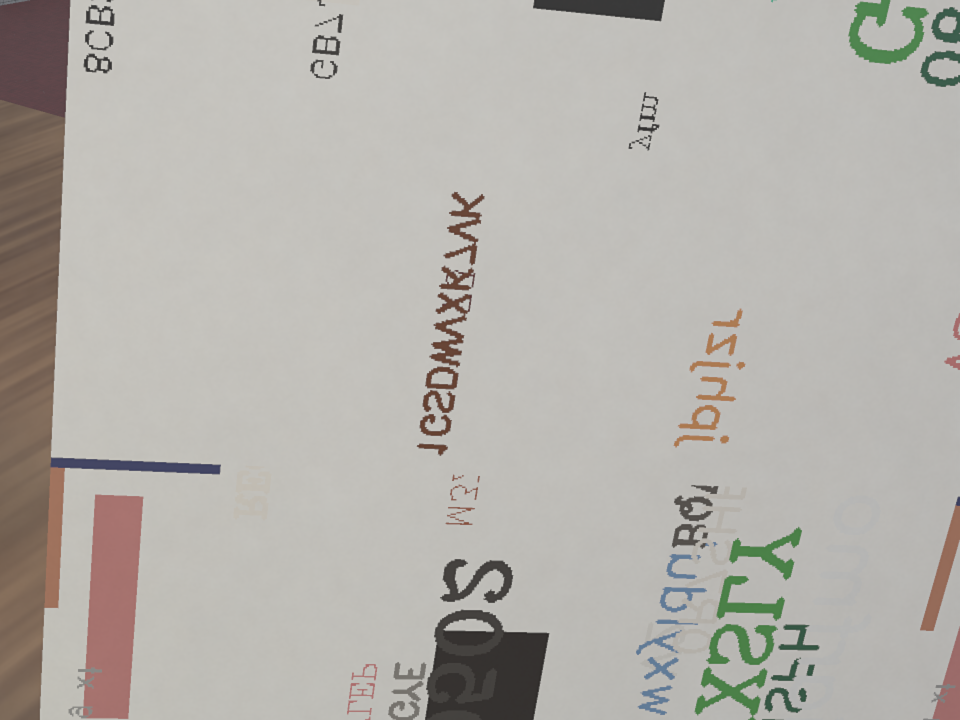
depth to point (619,106) - 20.9 cm
point (343,452) distance to camera - 22.3 cm
nearer item, point (126,163) vs point (946,523) - point (126,163)
point (786,195) distance from lens - 21.8 cm
point (881,333) camera distance - 22.9 cm
depth of point (836,362) - 23.0 cm
